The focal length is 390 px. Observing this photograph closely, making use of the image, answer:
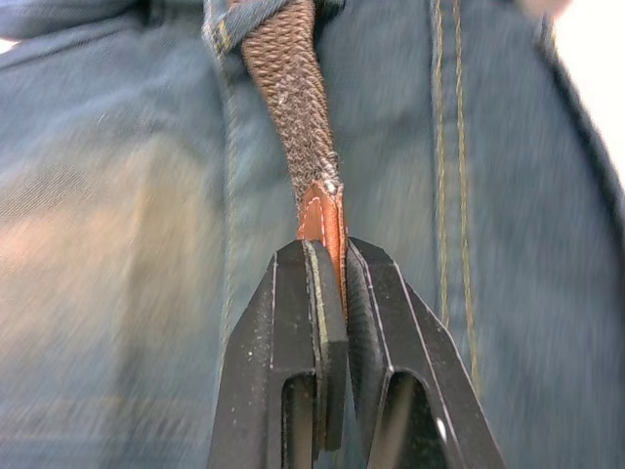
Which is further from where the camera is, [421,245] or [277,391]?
[421,245]

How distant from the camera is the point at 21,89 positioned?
169 millimetres

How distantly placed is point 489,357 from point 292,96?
0.092 m

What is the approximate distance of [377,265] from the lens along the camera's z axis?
0.248 feet

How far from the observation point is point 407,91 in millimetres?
128

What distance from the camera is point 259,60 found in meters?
0.122

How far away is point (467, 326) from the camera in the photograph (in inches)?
4.25

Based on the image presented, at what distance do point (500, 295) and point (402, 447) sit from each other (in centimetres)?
6.6

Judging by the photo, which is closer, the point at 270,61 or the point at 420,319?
the point at 420,319

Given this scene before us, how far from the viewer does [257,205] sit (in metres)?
0.129

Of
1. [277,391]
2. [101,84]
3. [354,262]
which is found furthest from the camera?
[101,84]

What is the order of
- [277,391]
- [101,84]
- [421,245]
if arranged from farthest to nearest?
[101,84] → [421,245] → [277,391]

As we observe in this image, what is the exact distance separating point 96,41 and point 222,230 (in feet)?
0.381

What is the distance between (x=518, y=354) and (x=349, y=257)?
60 millimetres

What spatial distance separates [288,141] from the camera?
0.360 feet

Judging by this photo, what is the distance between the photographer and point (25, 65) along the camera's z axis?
0.173m

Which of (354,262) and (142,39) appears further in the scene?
(142,39)

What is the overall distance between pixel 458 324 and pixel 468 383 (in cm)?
5.3

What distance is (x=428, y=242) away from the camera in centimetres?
11.8

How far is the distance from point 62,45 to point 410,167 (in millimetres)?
167

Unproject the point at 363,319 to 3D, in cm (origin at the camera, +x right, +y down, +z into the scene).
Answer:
(0.9, 1.5, 6.9)

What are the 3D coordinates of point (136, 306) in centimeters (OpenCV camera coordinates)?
(-5.6, 2.3, 12.1)

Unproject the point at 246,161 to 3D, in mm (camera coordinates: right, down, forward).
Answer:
(-23, -25, 133)
